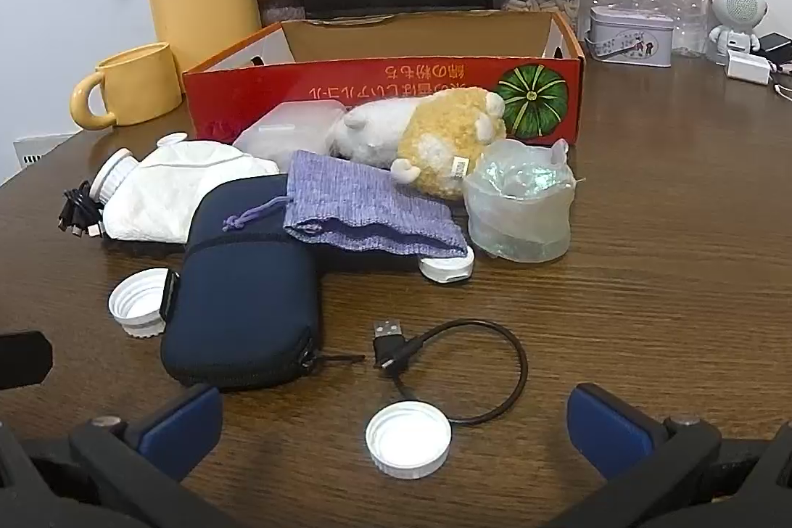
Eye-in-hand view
Toward the smaller white cap at (x=407, y=436), the purple drawstring bag at (x=344, y=204) must move in the image in this vertical direction: down.
Taking the plush toy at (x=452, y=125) as reference, the red cardboard box at (x=311, y=47) appears on the left side in the photo.
depth from camera, the red cardboard box at (x=311, y=47) vs the purple drawstring bag at (x=344, y=204): farther
